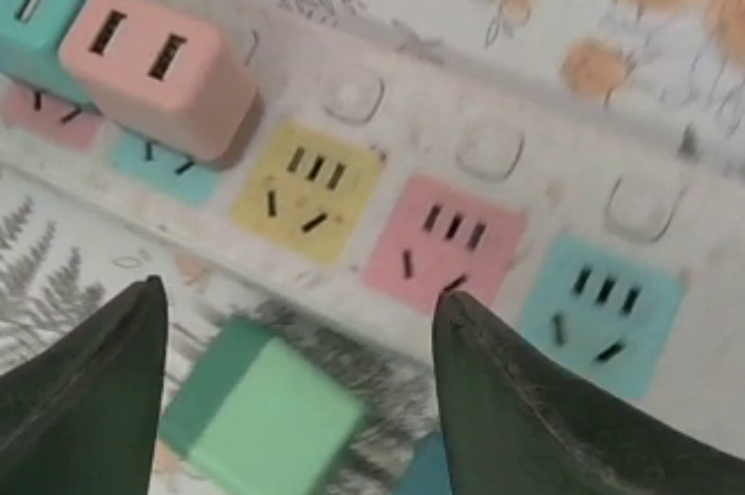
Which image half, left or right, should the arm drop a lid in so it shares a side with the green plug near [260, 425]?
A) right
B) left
B) left
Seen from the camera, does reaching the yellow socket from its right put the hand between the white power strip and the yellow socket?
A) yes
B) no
A) yes
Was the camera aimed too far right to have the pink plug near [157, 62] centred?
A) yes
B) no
A) yes
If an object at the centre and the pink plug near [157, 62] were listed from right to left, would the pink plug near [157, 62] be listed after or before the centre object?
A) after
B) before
A) after
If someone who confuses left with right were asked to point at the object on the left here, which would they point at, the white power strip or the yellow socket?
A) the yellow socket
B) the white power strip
B) the white power strip
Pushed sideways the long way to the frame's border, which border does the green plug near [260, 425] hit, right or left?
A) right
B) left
A) right
